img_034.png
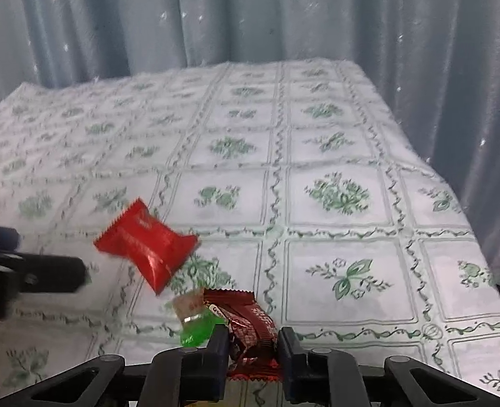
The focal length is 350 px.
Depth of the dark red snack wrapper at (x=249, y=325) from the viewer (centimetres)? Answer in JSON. {"estimate_cm": 13.8}
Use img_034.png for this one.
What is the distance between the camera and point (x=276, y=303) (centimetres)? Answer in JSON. {"estimate_cm": 21.6}
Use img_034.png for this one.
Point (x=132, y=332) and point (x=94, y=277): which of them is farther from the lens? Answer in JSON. {"estimate": "point (x=94, y=277)"}
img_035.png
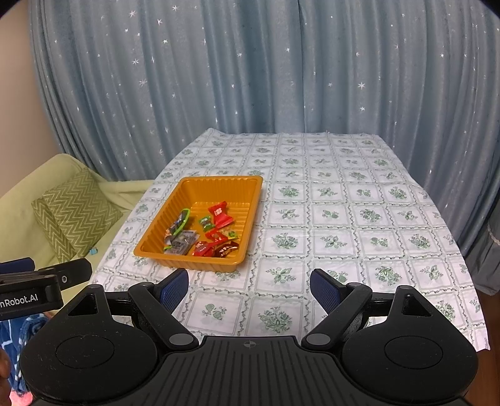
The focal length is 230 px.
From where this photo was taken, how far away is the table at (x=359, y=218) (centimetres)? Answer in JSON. {"estimate_cm": 49.7}
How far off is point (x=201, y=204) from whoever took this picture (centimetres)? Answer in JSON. {"estimate_cm": 61.1}
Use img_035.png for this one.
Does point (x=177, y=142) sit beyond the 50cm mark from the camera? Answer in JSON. {"estimate": true}
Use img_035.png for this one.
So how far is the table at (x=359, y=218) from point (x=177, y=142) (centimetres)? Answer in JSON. {"estimate_cm": 95.2}
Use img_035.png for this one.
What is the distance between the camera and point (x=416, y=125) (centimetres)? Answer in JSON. {"estimate_cm": 85.0}
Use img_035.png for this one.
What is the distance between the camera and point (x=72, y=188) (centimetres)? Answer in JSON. {"estimate_cm": 96.5}
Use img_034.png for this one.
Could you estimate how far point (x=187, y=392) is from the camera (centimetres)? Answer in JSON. {"estimate_cm": 8.3}
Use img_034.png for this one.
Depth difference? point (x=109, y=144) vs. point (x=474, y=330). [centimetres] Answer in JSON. {"estimate_cm": 24.1}
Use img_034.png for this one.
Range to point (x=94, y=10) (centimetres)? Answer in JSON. {"estimate_cm": 69.1}
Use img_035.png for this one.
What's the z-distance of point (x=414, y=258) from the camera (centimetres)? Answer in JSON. {"estimate_cm": 38.3}
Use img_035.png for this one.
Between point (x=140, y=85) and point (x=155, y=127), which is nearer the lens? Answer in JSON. {"estimate": "point (x=140, y=85)"}
